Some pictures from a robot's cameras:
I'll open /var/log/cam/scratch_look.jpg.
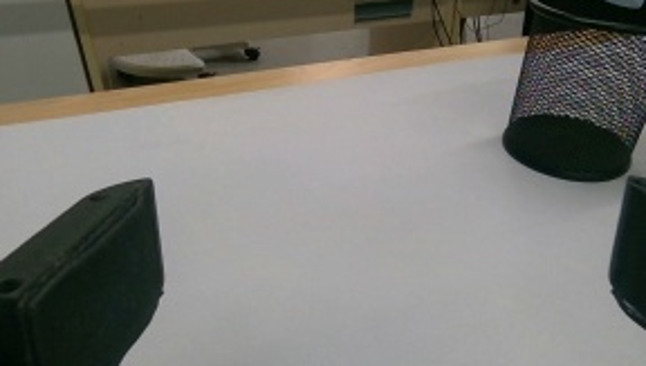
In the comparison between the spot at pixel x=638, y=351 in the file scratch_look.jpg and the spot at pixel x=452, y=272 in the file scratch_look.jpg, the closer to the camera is the spot at pixel x=638, y=351 in the file scratch_look.jpg.
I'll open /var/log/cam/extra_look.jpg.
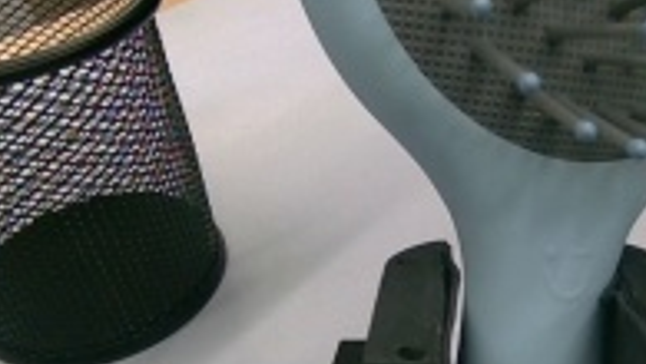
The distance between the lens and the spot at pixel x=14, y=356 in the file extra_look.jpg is 0.23 m.
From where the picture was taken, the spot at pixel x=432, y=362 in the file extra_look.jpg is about 0.07 m away.
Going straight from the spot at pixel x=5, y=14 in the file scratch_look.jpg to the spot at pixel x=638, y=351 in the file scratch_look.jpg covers 1.37 m.
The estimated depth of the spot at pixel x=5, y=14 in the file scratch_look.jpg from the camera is 1.15 m.
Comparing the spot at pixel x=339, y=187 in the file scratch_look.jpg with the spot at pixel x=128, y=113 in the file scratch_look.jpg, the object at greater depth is the spot at pixel x=128, y=113 in the file scratch_look.jpg.
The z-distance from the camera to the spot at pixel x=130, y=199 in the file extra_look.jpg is 0.21 m.
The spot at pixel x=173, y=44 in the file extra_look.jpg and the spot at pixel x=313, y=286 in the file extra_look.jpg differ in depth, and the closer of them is the spot at pixel x=313, y=286 in the file extra_look.jpg.
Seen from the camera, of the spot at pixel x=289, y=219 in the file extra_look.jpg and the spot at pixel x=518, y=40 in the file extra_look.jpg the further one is the spot at pixel x=289, y=219 in the file extra_look.jpg.
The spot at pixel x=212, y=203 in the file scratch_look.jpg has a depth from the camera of 0.28 m.
